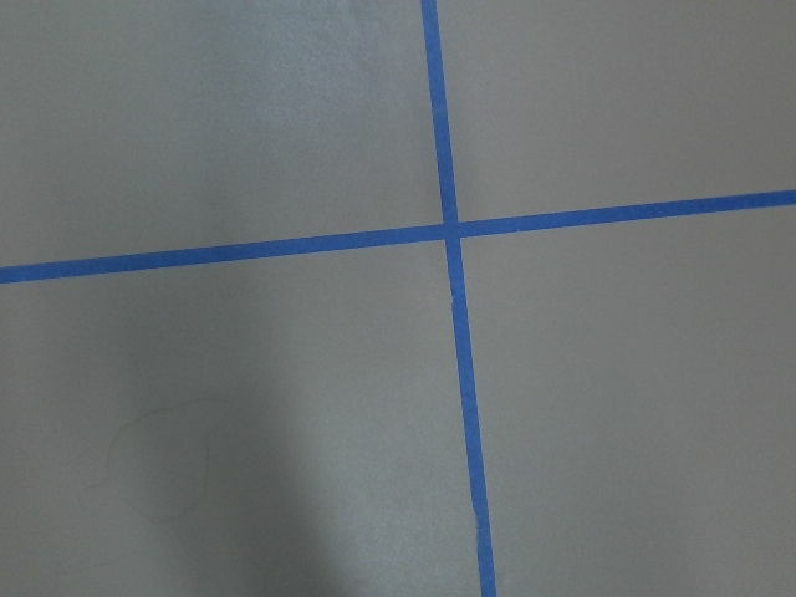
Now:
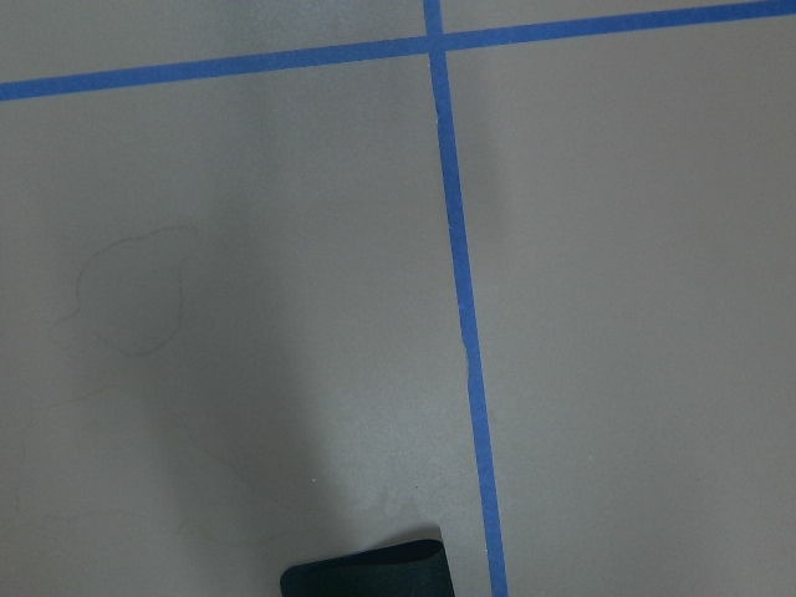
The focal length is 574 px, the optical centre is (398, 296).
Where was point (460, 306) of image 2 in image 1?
[472, 473]
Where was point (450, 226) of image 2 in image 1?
[463, 398]
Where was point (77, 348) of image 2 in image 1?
[105, 514]
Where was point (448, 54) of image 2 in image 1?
[463, 240]
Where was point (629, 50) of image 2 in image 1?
[628, 238]
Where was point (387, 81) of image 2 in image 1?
[406, 264]
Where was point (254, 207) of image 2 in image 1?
[279, 379]
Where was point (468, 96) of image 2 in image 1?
[480, 278]
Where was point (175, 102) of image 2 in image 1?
[209, 282]
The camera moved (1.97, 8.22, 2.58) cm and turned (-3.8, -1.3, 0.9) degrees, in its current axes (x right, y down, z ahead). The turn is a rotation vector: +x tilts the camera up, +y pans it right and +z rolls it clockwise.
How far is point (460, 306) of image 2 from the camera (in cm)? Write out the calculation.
In image 1: (472, 473)
Lens distortion: small
Without the rotation = (472, 473) rotated by (3.8, 1.3, -0.9) degrees = (486, 431)
Disparity in y = 431 - 306 = 125 px
Pixels from centre = 431 - 296 = 135 px
Depth = (focal length * move down - pixels from centre * move ahead) / disparity = (574 * 8.22 - 135 * 2.58) / 125 = (4718.28 - 348.3) / 125 = 4369.98 / 125 = 35.0 cm
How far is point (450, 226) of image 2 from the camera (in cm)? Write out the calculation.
In image 1: (463, 398)
Lens distortion: small
Without the rotation = (463, 398) rotated by (3.8, 1.3, -0.9) degrees = (477, 358)
Disparity in y = 358 - 226 = 132 px
Pixels from centre = 358 - 296 = 62 px
Depth = (focal length * move down - pixels from centre * move ahead) / disparity = (574 * 8.22 - 62 * 2.58) / 132 = (4718.28 - 159.96) / 132 = 4558.32 / 132 = 34.5 cm
